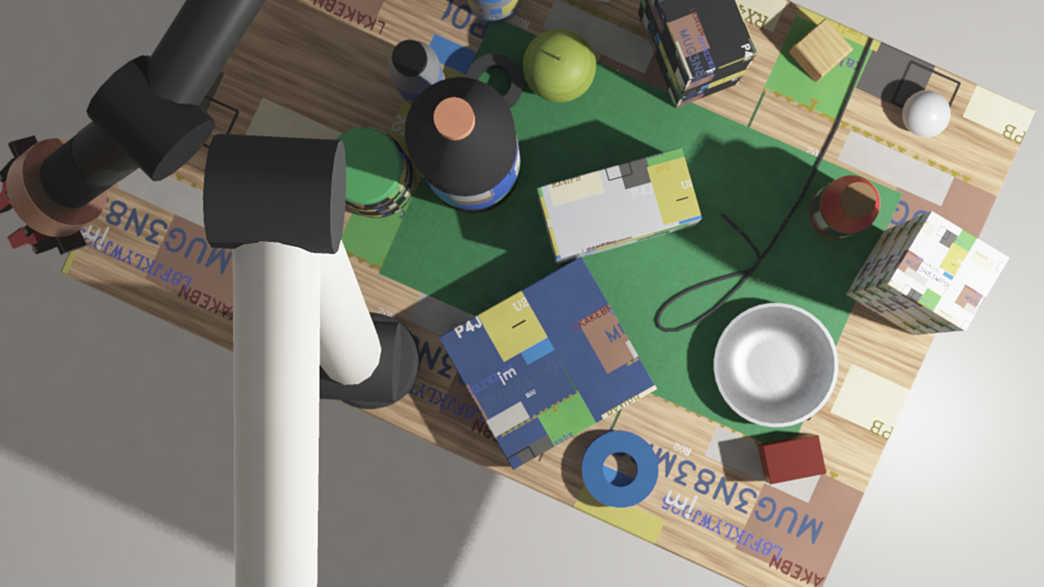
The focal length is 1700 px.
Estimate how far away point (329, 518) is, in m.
2.197
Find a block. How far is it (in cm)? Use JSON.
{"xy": [820, 50], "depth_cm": 154.7}
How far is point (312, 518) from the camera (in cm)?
105.9
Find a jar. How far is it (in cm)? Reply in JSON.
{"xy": [376, 173], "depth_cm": 146.7}
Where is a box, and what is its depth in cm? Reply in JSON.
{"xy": [547, 363], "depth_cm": 152.5}
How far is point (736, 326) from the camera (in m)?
1.555
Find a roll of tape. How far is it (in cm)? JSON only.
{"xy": [630, 489], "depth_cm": 155.2}
